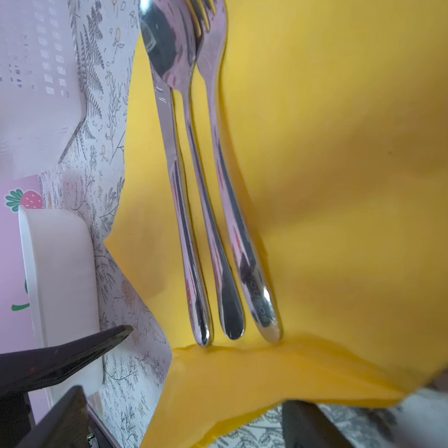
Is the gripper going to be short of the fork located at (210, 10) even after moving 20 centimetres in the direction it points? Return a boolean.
False
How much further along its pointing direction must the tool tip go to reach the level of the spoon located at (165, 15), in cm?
Around 9.6 centimetres forward.
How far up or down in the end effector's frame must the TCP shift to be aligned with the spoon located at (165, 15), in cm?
For the arm to point straight at the spoon located at (165, 15), its up/down shift in gripper coordinates is 11.4 centimetres up.
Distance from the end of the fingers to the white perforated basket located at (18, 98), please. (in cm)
Around 26.3 centimetres to the white perforated basket located at (18, 98).
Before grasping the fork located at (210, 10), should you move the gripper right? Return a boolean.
True
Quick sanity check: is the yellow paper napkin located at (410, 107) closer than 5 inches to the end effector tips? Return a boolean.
True
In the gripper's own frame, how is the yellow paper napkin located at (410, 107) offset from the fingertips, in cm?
Using the gripper's own axes, the move from the fingertips to the yellow paper napkin located at (410, 107) is 5.6 centimetres right, 8.3 centimetres up and 1.3 centimetres forward.
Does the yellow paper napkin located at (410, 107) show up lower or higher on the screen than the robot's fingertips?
In the camera image, the yellow paper napkin located at (410, 107) appears higher than the robot's fingertips.
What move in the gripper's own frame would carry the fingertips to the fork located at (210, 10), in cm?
In gripper coordinates, the offset from the fingertips to the fork located at (210, 10) is 1.3 centimetres right, 11.5 centimetres up and 8.9 centimetres forward.
